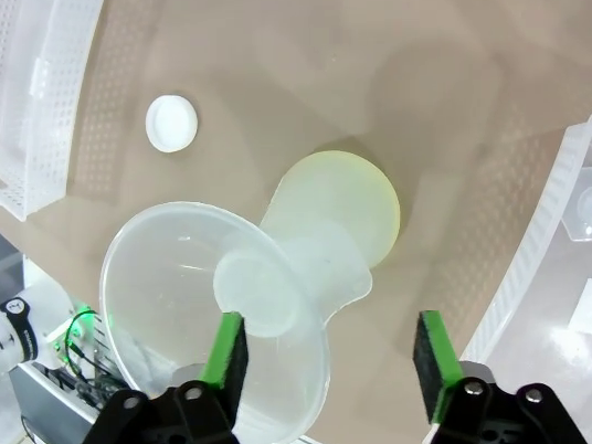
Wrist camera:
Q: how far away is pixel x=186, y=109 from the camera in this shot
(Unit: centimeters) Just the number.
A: 34.7
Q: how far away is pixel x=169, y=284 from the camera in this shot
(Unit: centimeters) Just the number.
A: 16.7
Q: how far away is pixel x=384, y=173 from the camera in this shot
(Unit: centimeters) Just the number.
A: 31.4
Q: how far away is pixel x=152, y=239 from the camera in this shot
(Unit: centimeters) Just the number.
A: 14.6
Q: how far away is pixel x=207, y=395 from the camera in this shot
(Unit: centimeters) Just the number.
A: 9.3
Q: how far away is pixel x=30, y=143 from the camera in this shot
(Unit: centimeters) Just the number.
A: 35.1
